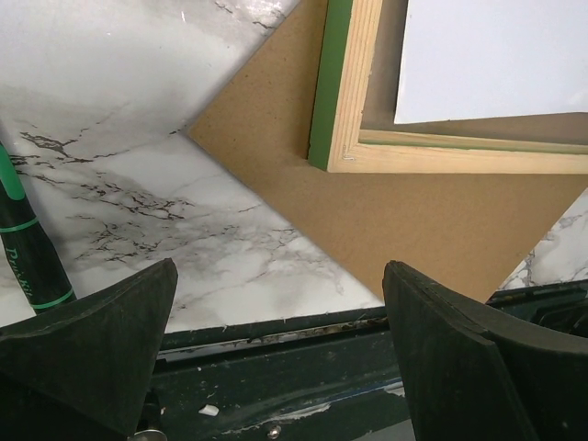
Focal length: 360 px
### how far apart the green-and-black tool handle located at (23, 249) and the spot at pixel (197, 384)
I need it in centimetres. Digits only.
13.5

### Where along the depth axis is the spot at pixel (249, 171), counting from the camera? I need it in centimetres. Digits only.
18.1

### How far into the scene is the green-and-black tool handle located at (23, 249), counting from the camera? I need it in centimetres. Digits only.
14.0

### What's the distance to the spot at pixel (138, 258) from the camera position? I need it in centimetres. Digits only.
17.6

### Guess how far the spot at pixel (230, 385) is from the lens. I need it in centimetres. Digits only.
24.1

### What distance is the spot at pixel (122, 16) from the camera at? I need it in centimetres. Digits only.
13.5

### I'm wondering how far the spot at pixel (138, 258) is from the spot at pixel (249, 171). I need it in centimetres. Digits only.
7.0

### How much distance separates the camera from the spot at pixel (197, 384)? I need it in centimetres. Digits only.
22.9

